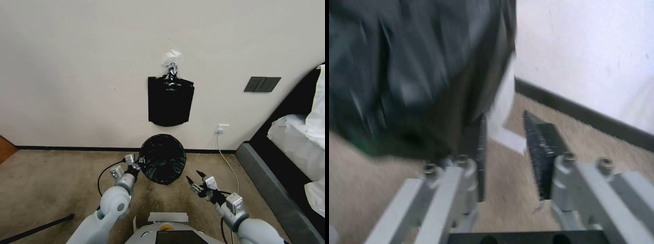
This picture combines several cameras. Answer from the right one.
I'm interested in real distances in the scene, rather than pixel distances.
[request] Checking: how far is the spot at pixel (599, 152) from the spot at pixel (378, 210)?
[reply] ~68.7cm
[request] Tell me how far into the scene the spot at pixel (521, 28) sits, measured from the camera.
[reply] ~54.3cm
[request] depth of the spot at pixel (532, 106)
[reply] ~62.5cm
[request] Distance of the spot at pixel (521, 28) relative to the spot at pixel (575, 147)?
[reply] ~34.8cm
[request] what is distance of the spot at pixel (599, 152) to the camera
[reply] ~54.0cm
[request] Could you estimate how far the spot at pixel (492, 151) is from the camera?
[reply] ~53.8cm
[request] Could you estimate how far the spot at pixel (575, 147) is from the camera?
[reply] ~54.7cm
